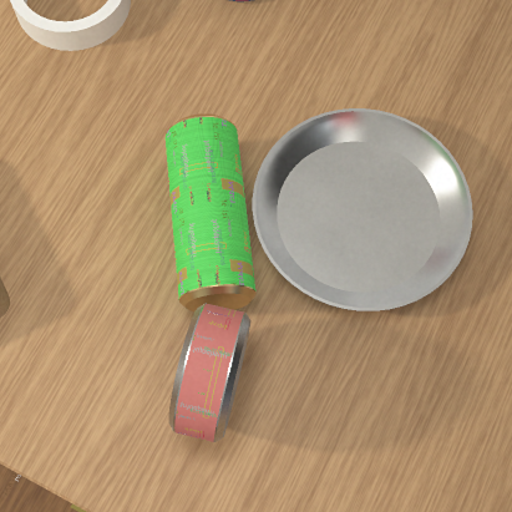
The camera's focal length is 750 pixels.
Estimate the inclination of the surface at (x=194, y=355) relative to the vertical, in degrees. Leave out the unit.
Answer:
89
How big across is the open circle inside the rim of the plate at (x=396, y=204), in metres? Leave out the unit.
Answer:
0.15
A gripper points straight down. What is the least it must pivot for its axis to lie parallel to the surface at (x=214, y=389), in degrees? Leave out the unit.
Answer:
67
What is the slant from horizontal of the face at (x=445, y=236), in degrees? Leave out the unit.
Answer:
40
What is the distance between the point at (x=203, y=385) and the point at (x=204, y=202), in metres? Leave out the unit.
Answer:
0.13
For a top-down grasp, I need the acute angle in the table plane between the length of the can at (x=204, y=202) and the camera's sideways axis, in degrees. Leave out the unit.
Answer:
84
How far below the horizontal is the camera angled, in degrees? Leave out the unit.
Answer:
70
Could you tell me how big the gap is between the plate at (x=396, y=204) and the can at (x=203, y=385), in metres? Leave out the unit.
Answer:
0.05
